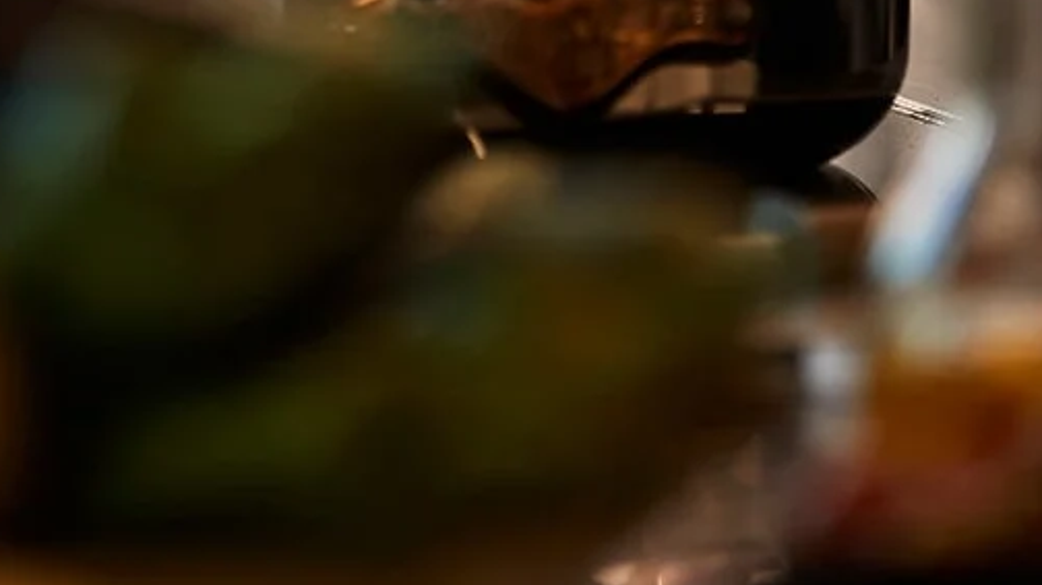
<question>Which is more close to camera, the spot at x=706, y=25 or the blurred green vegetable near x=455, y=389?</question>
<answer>The blurred green vegetable near x=455, y=389.</answer>
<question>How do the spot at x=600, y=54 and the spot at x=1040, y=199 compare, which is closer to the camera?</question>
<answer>The spot at x=1040, y=199.</answer>
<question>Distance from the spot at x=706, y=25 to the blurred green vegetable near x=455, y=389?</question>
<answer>~0.297 m.</answer>
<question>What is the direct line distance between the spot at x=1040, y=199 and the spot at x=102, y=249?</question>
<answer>~0.198 m.</answer>
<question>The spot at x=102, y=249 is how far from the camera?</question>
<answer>~0.742 m.</answer>
